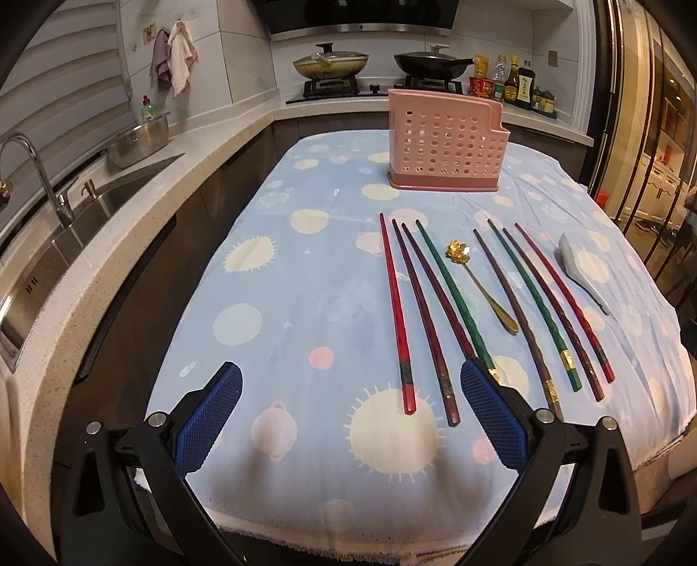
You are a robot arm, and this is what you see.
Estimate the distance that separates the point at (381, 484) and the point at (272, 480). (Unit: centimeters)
7.0 centimeters

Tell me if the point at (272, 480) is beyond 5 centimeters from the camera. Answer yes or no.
yes

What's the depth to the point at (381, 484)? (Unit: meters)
0.132 meters

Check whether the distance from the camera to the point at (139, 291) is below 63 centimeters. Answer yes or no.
yes

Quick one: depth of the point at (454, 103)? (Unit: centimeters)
27.6 centimeters

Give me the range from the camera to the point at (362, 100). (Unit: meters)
0.734 meters

